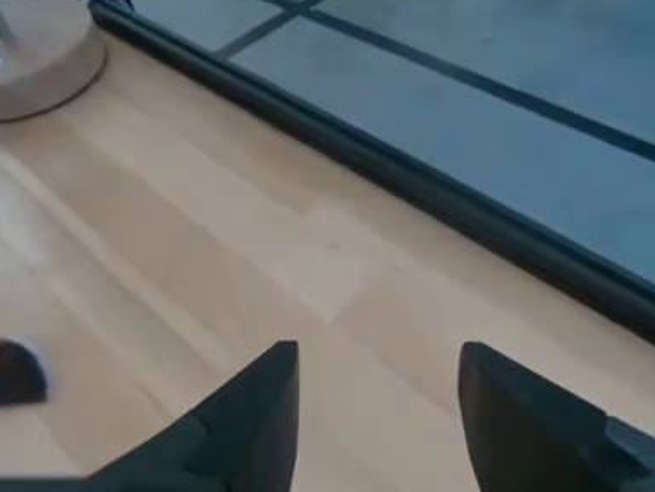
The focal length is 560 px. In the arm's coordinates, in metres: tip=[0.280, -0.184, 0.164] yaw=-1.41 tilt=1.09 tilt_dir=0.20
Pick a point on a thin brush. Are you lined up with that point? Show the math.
Thin brush: pixel (11, 386)
Where the gripper would land, going straight down: below the image
Offset right in the image ≈ -0.189 m
Offset up in the image ≈ 0.103 m
Image right, in the arm's axes = (cos(yaw), sin(yaw)) = (cos(-1.41), sin(-1.41)) = (0.160, -0.987)
Image up, in the arm's axes = (-sin(yaw), cos(yaw)) = (0.987, 0.160)
Move = offset right × image right + offset up × image up = -0.189 × (0.160, -0.987) + 0.103 × (0.987, 0.160) = (0.071, 0.203) m
Goal = tip + move = (0.280, -0.184) + (0.071, 0.203) = (0.351, 0.019) m
Length of the move = √(0.071² + 0.203²) = 0.215 m
Lined up (within 0.02 m)? 0.215 ≥ 0.02, so no
